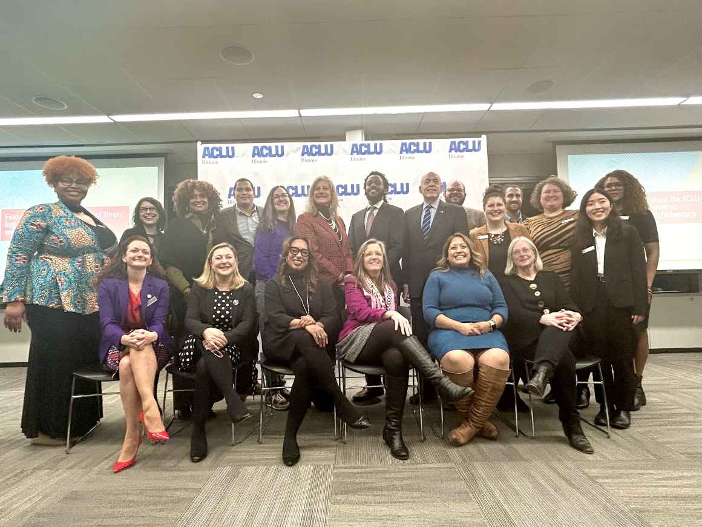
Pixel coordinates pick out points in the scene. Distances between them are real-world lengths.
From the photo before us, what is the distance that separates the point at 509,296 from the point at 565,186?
1.07 m

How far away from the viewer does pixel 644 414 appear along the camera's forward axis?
3033 millimetres

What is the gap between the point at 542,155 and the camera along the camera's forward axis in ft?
20.7

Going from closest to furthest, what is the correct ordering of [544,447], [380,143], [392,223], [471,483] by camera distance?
[471,483], [544,447], [392,223], [380,143]

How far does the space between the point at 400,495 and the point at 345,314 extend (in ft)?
4.71

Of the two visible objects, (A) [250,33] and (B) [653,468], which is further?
(A) [250,33]

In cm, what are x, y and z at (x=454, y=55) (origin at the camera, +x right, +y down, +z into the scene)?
(99, -199, 385)

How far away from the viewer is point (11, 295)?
2545mm

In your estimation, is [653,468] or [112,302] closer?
[653,468]

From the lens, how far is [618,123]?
5492mm

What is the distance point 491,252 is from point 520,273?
0.30 metres

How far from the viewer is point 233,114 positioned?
196 inches

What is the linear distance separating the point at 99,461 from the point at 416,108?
15.1ft

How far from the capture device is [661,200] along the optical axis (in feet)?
18.9

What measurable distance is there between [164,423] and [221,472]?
3.46ft

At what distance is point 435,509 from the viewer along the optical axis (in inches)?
67.7

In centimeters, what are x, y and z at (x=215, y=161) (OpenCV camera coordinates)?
(-144, -108, 424)

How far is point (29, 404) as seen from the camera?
8.46 ft

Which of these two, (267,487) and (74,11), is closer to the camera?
(267,487)

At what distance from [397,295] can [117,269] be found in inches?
76.9

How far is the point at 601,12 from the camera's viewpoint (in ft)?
10.7

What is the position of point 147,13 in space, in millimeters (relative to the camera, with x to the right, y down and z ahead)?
(-1610, -1974, 3172)

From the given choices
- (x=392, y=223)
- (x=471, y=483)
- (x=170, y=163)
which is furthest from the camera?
(x=170, y=163)
